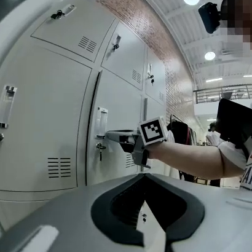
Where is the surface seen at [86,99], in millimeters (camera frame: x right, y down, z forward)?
(-137, -89, 310)

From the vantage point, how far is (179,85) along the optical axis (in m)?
2.44

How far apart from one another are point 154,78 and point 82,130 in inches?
23.76

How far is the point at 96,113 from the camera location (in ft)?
1.09

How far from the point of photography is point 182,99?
252.5cm

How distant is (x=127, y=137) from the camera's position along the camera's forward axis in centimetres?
27.8

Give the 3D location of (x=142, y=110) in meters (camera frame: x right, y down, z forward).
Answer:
(0.089, -0.088, 0.506)

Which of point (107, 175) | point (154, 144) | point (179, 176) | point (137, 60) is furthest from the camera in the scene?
point (179, 176)

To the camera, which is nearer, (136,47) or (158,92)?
(136,47)

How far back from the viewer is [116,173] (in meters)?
0.36

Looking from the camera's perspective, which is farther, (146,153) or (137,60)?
(137,60)

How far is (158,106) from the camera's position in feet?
2.08

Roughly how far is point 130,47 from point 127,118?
44.6 centimetres

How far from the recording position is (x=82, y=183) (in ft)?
0.89

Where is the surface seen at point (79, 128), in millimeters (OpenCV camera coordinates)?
(-149, 8, 290)

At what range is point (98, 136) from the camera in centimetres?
32.8

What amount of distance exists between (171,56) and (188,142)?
264.8 centimetres

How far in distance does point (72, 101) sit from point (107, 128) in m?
0.16

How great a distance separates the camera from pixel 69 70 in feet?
0.88

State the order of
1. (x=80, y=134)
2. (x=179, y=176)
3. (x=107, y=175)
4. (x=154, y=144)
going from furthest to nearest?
(x=179, y=176) > (x=107, y=175) > (x=80, y=134) > (x=154, y=144)

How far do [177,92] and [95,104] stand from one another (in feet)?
8.49

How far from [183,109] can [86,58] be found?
9.499ft

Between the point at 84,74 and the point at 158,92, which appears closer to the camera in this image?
the point at 84,74
